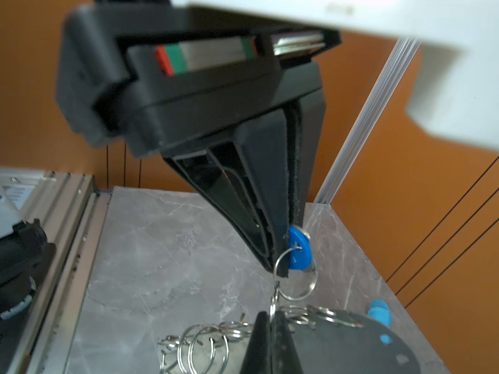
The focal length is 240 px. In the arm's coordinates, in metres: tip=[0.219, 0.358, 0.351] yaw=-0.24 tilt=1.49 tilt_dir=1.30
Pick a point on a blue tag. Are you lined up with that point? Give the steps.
Blue tag: pixel (300, 257)
Going straight down, the gripper lands at: (267, 322)
Error right in the image: about 0.011 m
Error up in the image: about 0.023 m
Image right, in the arm's axes = (cos(yaw), sin(yaw)) = (cos(-0.24), sin(-0.24)) = (0.971, -0.238)
Image up, in the arm's axes = (-sin(yaw), cos(yaw)) = (0.238, 0.971)
Move = error right * image right + error up * image up = 0.011 * (0.971, -0.238) + 0.023 * (0.238, 0.971) = (0.016, 0.020) m
New position = tip + move = (0.219, 0.358) + (0.016, 0.020) = (0.235, 0.378) m
Length of the move = sqrt(0.016^2 + 0.020^2) = 0.026 m
Lined up (within 0.02 m)? 0.026 >= 0.02, so no
